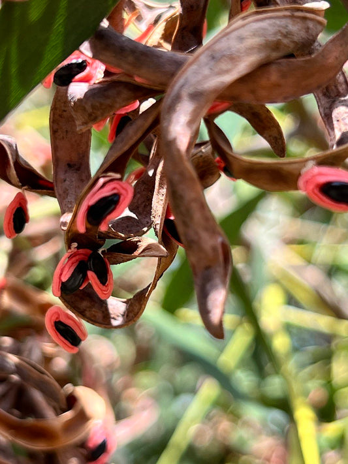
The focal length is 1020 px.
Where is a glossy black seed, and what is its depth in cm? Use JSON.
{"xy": [98, 267], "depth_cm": 18.3}
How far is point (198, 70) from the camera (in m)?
0.154
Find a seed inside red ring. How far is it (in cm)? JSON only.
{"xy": [67, 333], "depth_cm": 20.3}
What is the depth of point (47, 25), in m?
0.185
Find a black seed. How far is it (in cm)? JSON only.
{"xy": [69, 72], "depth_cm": 18.8}
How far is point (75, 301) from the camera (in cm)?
19.1
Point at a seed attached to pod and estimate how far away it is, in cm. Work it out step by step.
Pixel: (76, 70)
Opposite edges: (42, 81), (104, 64)
Span in pixels = sqrt((104 - 42)^2 + (81 - 64)^2) = 64 px
True span: about 1.2 cm
Distance = focal length * true span / span in pixels = 1020 * 1.2 / 64 = 19.1 cm
